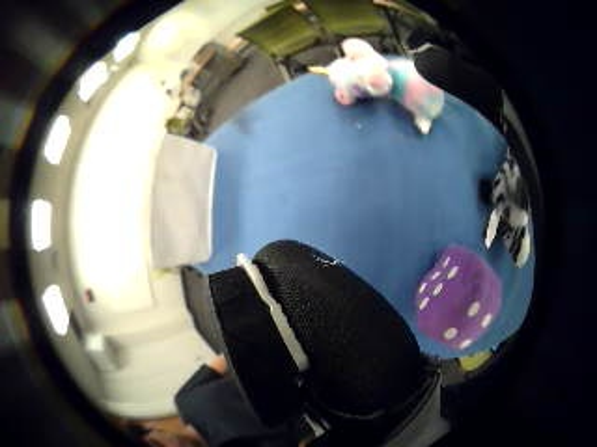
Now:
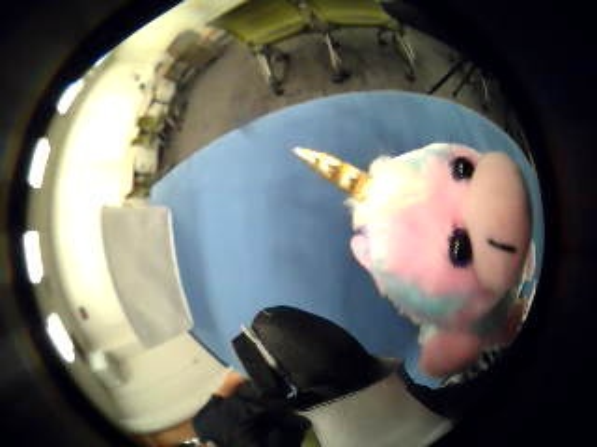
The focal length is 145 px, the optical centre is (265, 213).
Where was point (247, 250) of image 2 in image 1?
[279, 137]
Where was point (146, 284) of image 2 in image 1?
[182, 196]
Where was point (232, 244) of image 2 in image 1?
[268, 140]
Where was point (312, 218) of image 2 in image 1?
[317, 105]
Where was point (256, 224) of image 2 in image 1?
[286, 121]
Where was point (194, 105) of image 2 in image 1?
[221, 109]
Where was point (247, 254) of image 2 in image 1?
[279, 140]
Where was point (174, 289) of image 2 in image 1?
[204, 211]
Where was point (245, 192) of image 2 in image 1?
[279, 110]
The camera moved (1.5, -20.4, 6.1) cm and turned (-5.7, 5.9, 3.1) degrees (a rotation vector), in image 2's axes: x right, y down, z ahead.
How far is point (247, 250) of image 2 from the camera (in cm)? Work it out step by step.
Match in image 1: (279, 137)
Lens distortion: too large to triangulate
Depth ≈ 16.6 cm
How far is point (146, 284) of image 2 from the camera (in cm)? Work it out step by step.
Match in image 1: (182, 196)
Lens distortion: too large to triangulate
Depth ≈ 22.4 cm
